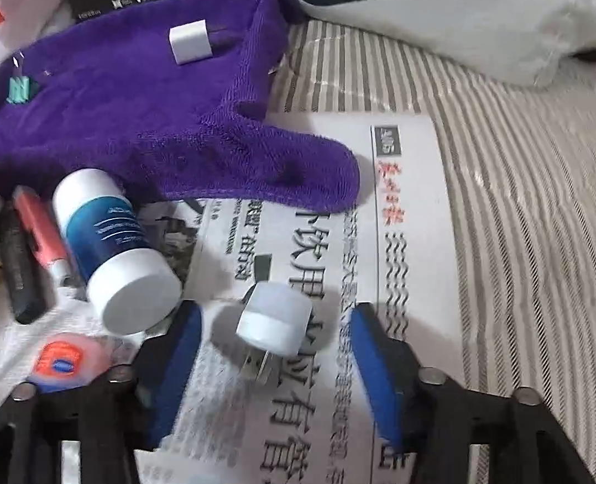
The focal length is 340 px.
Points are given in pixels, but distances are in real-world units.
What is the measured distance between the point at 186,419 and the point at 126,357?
0.124 ft

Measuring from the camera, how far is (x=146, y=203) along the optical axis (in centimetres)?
16.4

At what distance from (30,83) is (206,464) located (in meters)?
0.355

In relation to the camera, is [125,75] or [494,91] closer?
[494,91]

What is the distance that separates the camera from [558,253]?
0.441ft

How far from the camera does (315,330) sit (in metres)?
0.126

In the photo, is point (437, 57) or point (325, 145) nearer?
point (325, 145)

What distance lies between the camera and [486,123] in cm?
18.1

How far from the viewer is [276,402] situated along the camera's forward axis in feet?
0.369

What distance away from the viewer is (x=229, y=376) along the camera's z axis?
11.9cm

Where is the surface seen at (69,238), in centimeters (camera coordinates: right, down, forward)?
(-9.6, 0.0, 12.0)

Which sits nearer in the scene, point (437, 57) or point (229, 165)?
point (229, 165)

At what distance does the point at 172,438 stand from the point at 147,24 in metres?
0.331

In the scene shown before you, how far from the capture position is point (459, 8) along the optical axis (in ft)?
0.567

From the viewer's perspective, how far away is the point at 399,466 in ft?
0.316

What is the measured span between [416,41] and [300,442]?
0.266 m

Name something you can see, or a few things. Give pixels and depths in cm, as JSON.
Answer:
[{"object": "plug", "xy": [272, 318], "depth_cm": 11.0}]

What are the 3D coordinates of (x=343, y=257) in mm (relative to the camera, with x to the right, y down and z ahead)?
(19, 6, 139)
